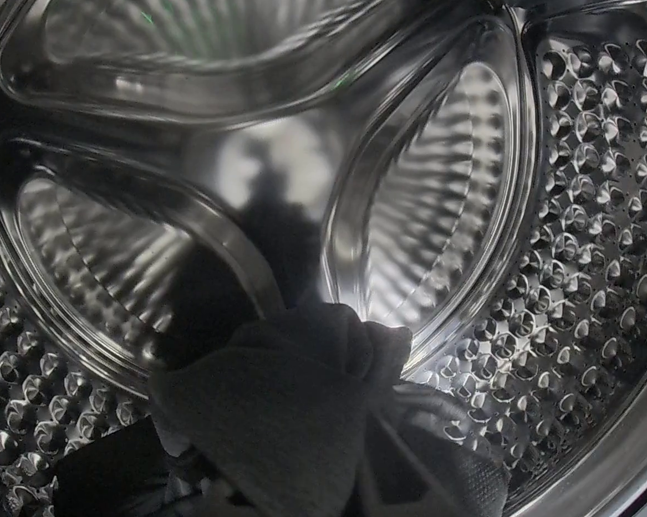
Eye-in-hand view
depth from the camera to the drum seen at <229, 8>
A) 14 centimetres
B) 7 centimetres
A
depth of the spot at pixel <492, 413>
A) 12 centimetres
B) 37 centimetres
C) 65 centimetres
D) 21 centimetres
D
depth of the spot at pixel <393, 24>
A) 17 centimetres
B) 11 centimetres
A
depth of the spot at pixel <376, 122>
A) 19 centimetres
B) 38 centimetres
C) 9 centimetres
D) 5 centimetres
A
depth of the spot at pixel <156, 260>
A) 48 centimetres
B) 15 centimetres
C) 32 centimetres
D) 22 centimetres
D
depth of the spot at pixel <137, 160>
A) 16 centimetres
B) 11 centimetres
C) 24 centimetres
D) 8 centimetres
A
